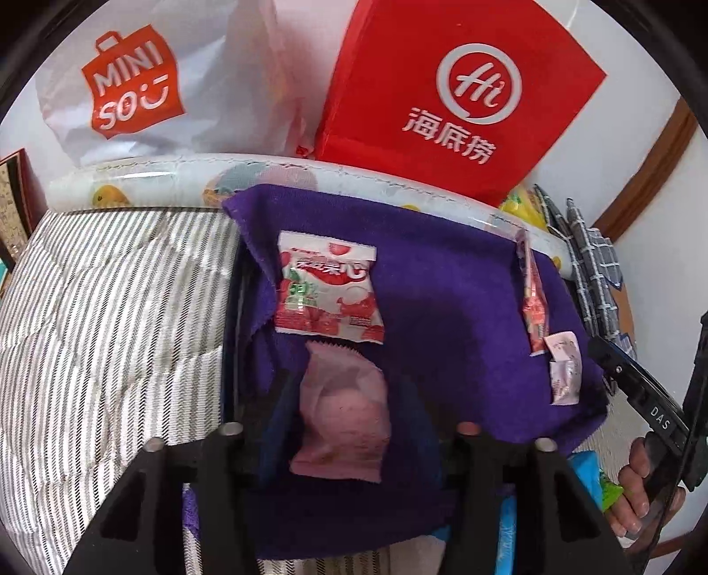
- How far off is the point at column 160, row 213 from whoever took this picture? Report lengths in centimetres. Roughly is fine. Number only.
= 17
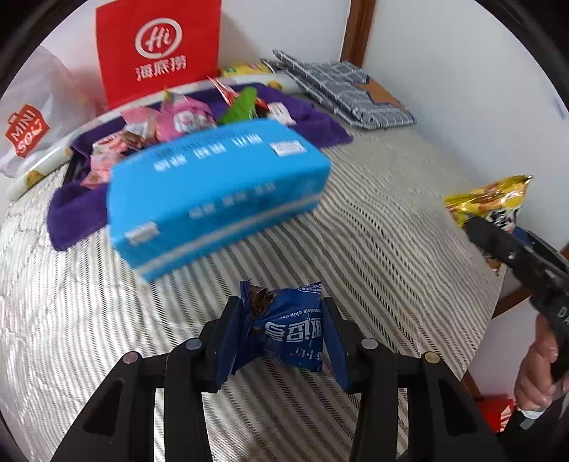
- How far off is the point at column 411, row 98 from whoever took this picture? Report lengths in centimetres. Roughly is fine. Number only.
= 43
